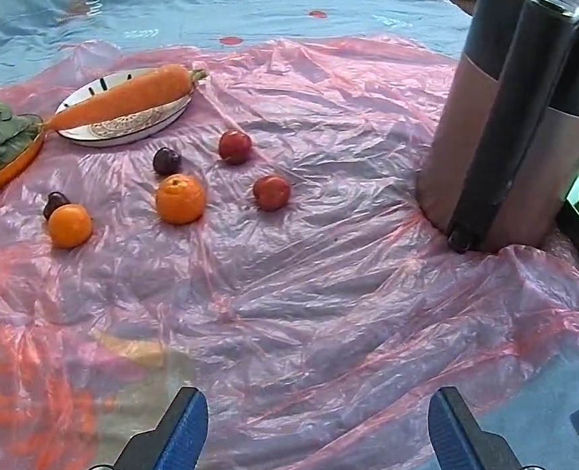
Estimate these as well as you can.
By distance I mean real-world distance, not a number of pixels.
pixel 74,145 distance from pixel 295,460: 16.8 in.
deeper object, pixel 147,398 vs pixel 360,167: Pixel 360,167.
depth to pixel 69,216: 12.9 in.
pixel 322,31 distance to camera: 28.3 in.
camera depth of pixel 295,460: 8.5 in.
